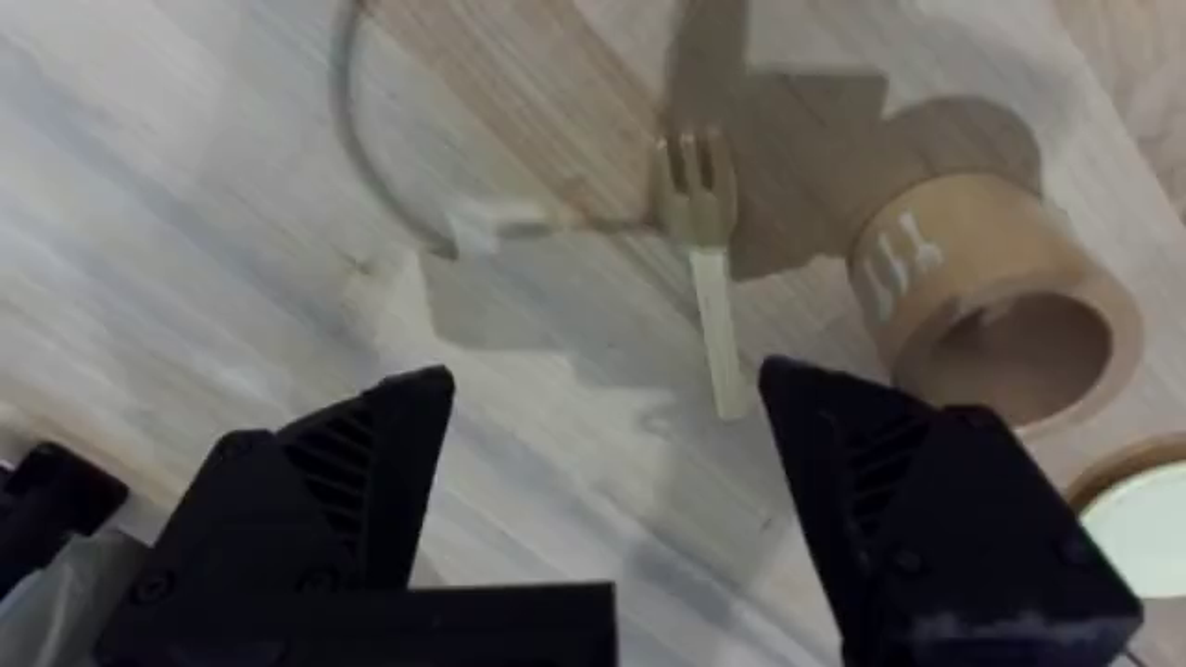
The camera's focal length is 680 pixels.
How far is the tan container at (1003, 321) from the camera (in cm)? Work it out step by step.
True span: about 7.8 cm
Edges: (887, 206), (1086, 416)
Span in pixels = sqrt((1086 - 887)^2 + (416 - 206)^2) = 289 px
Distance from the camera = focal length * true span / span in pixels = 680 * 7.8 / 289 = 18.4 cm
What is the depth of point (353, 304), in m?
0.258
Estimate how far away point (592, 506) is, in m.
0.309
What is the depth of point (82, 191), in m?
0.241
